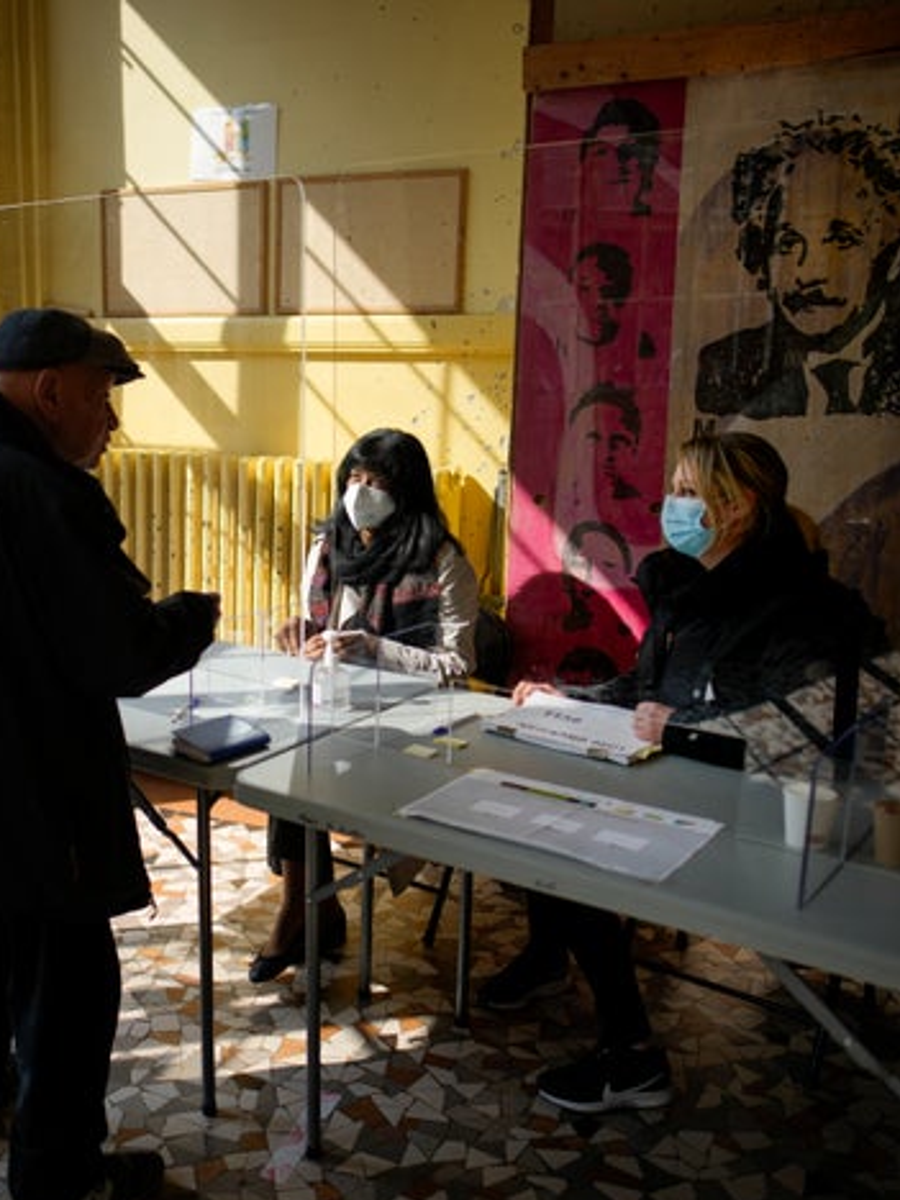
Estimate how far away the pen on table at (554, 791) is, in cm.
190.4
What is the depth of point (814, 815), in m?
1.62
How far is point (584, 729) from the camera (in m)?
2.24
